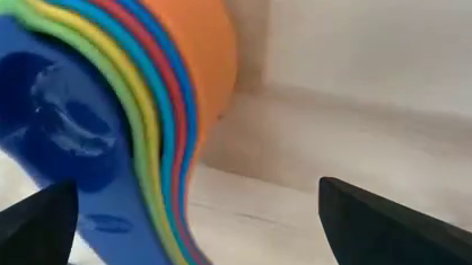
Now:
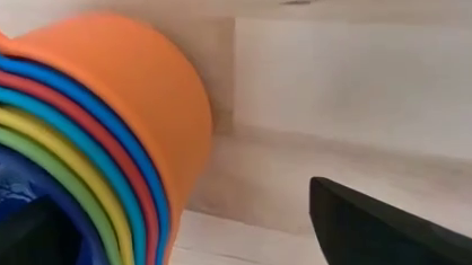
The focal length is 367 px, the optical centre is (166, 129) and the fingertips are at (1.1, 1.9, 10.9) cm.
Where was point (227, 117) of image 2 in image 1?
[256, 76]
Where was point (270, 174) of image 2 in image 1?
[292, 132]
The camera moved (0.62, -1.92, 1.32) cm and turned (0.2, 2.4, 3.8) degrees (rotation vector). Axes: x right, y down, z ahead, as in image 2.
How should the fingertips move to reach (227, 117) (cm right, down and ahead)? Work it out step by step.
In image 1: (256, 76)
Lens distortion: small
Without the rotation = (256, 76) rotated by (-0.2, -2.4, -3.8) degrees = (236, 72)
Disparity in y = 72 − 117 = -45 px
Pixels from centre = 72 − 129 = -57 px
Depth = (focal length × move down − pixels from centre × move ahead) / disparity = (367 × (-1.92) − (-57) × 1.32) / (-45) = (-704.64 − (-75.24)) / (-45) = -629.4 / (-45) = 14.0 cm
Right of the camera = (x − centre x) × depth / focal length = (227 − 166) × 14.0 / 367 = 2.3 cm
Down from the camera = (y − centre y) × depth / focal length = (117 − 129) × 14.0 / 367 = -0.5 cm
Offset = (right, down, depth) − fingertips = (2.3, -0.5, 14.0) − (1.1, 1.9, 10.9) = (1.2, -2.4, 3.1) cm
Would closing now pinch that exact spot? no
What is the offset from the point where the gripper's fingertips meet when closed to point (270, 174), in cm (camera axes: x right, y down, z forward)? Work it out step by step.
In image 1: (292, 132)
Lens distortion: small
Without the rotation = (292, 132) rotated by (-0.2, -2.4, -3.8) degrees = (275, 125)
Disparity in y = 125 − 174 = -49 px
Pixels from centre = 125 − 129 = -4 px
Depth = (focal length × move down − pixels from centre × move ahead) / disparity = (367 × (-1.92) − (-4) × 1.32) / (-49) = (-704.64 − (-5.28)) / (-49) = -699.36 / (-49) = 14.3 cm
Right of the camera = (x − centre x) × depth / focal length = (270 − 166) × 14.3 / 367 = 4.1 cm
Down from the camera = (y − centre y) × depth / focal length = (174 − 129) × 14.3 / 367 = 1.8 cm
Offset = (right, down, depth) − fingertips = (4.1, 1.8, 14.3) − (1.1, 1.9, 10.9) = (3.0, -0.1, 3.4) cm
Would closing now pinch that exact spot? no
